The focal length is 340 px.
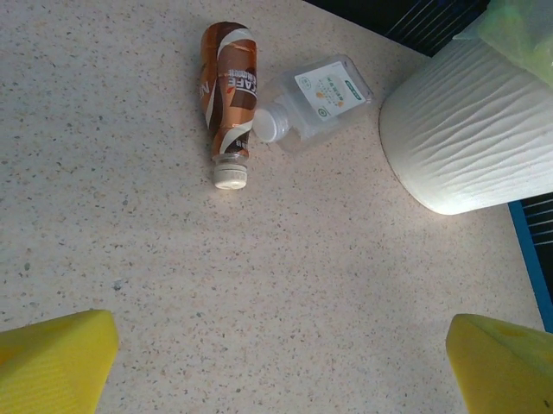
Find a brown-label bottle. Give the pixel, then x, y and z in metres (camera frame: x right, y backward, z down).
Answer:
(229, 95), at (-0.045, -0.320, -0.106)

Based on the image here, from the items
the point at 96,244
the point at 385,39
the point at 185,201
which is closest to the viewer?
the point at 96,244

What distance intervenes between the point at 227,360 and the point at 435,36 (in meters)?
0.651

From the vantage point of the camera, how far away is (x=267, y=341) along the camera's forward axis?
316mm

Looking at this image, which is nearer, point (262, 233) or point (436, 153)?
point (262, 233)

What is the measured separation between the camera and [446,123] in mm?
396

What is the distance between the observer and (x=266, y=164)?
380 mm

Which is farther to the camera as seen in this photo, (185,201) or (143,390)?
(185,201)

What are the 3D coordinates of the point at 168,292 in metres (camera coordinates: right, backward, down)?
(-0.093, -0.289, 0.074)

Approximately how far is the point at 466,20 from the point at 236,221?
1.859ft

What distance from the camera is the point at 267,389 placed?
0.993 feet

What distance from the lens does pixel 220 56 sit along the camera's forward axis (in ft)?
1.067

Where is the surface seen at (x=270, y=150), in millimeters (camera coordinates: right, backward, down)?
(-7, -388, -65)

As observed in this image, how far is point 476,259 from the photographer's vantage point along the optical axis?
1.690 feet

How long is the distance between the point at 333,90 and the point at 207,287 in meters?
0.264

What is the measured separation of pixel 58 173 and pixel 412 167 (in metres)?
0.407

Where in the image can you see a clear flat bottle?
(321,90)

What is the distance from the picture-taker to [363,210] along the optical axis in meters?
0.430

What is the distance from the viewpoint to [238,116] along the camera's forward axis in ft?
1.066
